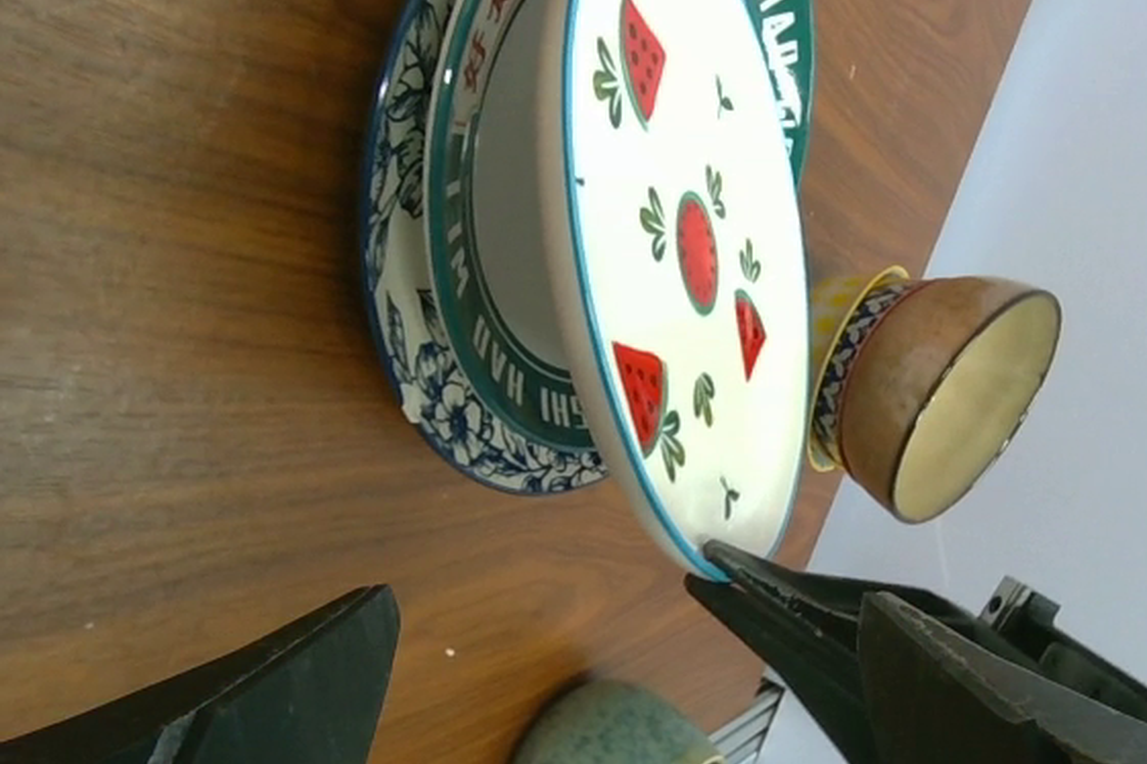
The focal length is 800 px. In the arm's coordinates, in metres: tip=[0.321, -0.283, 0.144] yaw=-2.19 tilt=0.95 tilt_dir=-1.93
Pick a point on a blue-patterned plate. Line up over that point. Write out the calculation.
Blue-patterned plate: pixel (434, 389)
Going straight down, the gripper lands at: (234, 394)
Error right in the image: about 0.050 m
Error up in the image: about -0.016 m
Image right, in the arm's axes = (cos(yaw), sin(yaw)) = (cos(-2.19), sin(-2.19)) = (-0.580, -0.814)
Image up, in the arm's axes = (-sin(yaw), cos(yaw)) = (0.814, -0.580)
Move = error right * image right + error up * image up = 0.050 * (-0.580, -0.814) + (-0.016) * (0.814, -0.580) = (-0.042, -0.031) m
Target = tip + move = (0.321, -0.283) + (-0.042, -0.031) = (0.279, -0.314) m
Length of the move = sqrt((-0.042)^2 + (-0.031)^2) = 0.052 m
Lined up before moving (within 0.02 m)? 0.052 >= 0.02, so no
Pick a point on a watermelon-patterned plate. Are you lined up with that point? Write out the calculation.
Watermelon-patterned plate: pixel (669, 209)
Going straight down, the gripper lands at: (234, 394)
Error right in the image: about 0.112 m
Error up in the image: about 0.033 m
Image right, in the arm's axes = (cos(yaw), sin(yaw)) = (cos(-2.19), sin(-2.19)) = (-0.580, -0.814)
Image up, in the arm's axes = (-sin(yaw), cos(yaw)) = (0.814, -0.580)
Move = error right * image right + error up * image up = 0.112 * (-0.580, -0.814) + 0.033 * (0.814, -0.580) = (-0.038, -0.110) m
Target = tip + move = (0.321, -0.283) + (-0.038, -0.110) = (0.283, -0.393) m
Length of the move = sqrt((-0.038)^2 + (-0.110)^2) = 0.116 m
Lined up (within 0.02 m)? 0.116 >= 0.02, so no
